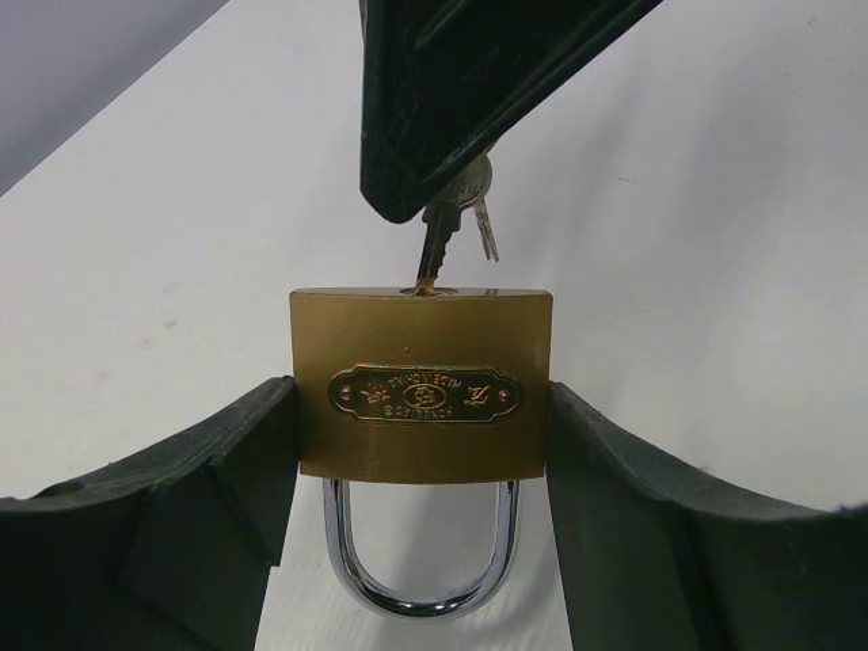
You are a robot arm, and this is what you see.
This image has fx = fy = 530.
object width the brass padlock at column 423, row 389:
2.6 inches
